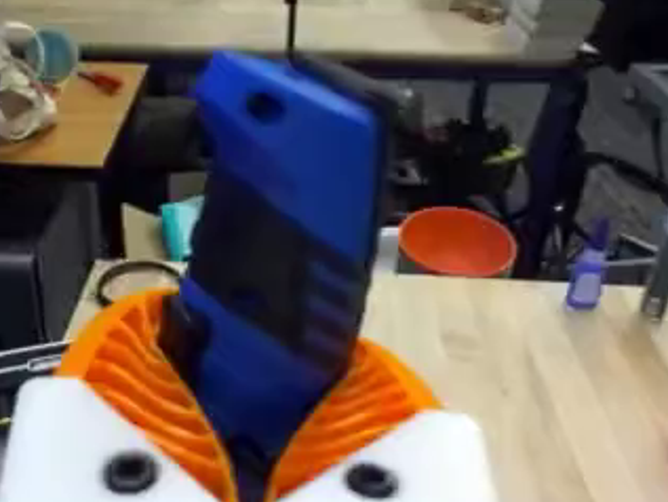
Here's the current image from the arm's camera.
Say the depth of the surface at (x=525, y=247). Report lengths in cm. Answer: 245 centimetres.
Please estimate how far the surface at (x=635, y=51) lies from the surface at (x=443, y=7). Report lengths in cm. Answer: 245 centimetres.
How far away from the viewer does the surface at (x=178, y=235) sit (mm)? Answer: 1104 millimetres.
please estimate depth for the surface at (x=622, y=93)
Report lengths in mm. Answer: 4254 millimetres.
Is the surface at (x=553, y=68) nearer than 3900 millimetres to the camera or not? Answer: Yep.
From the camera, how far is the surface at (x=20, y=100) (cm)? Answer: 140 centimetres.
